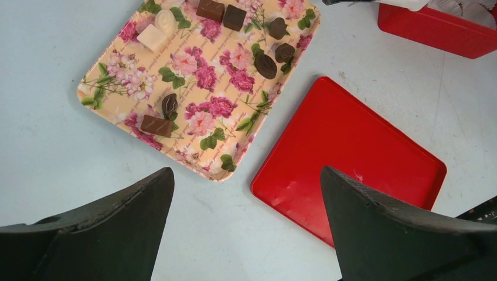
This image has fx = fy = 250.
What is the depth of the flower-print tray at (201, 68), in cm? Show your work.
Actual span ≈ 21.4 cm
Edge pixels: (131, 17), (274, 100)
Span in pixels = √((274 − 131)² + (100 − 17)²) = 165 px
Depth = focal length × actual span ÷ span in pixels = 250 × 21.4 ÷ 165 = 32.4 cm
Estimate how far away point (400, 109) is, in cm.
39.4
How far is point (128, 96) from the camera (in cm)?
31.7
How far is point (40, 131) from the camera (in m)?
0.296
